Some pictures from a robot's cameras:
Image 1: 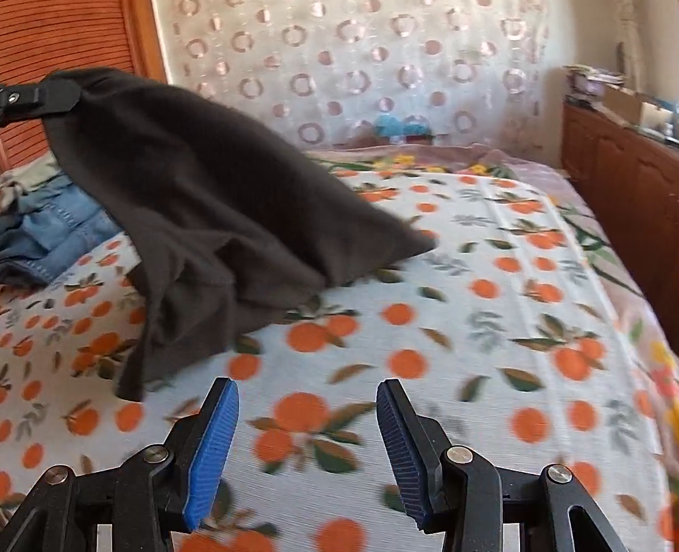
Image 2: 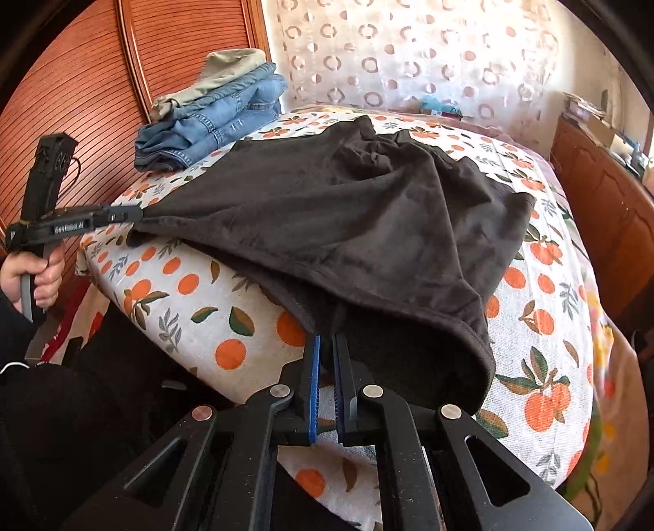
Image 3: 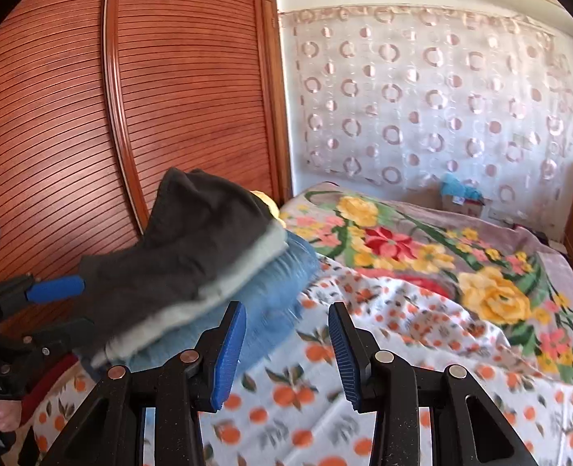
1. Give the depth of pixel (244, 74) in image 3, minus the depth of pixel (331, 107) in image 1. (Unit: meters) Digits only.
-1.02
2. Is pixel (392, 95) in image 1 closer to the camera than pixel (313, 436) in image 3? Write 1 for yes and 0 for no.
0
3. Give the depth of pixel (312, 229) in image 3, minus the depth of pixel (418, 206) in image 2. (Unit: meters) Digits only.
0.78
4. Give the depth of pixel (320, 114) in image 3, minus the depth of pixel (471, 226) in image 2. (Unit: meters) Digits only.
1.70
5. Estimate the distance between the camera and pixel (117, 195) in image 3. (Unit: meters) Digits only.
0.67
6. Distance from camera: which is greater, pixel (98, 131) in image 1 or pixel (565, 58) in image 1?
pixel (565, 58) in image 1
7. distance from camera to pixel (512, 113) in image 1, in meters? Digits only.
1.73
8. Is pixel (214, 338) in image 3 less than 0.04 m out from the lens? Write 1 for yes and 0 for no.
0
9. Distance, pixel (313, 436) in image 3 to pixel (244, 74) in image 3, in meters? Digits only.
1.15
